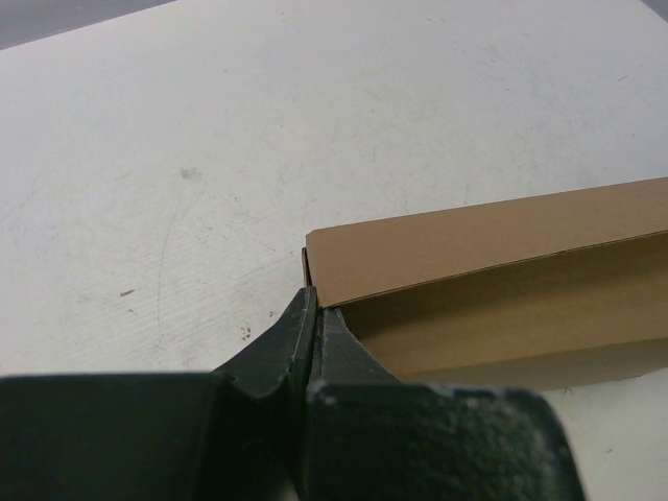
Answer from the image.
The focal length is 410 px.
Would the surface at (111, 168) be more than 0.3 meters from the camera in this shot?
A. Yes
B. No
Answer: A
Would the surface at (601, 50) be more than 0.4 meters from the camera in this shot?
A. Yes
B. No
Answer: A
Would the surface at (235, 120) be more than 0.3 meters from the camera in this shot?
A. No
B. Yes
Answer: B
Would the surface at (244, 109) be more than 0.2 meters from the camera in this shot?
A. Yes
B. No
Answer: A
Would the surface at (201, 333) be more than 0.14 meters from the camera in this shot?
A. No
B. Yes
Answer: B
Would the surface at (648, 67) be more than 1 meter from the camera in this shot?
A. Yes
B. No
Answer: B
